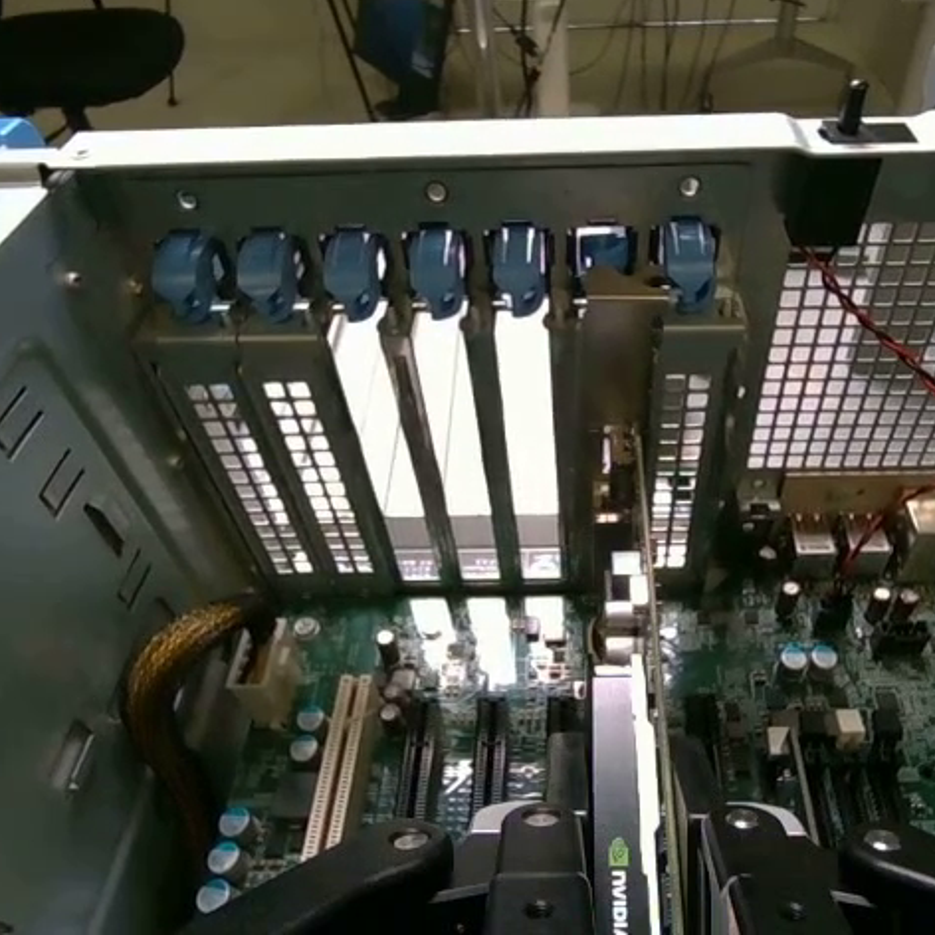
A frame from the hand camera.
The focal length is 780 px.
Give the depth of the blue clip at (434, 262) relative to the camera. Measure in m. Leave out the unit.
0.183
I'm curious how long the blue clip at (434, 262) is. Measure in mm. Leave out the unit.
22
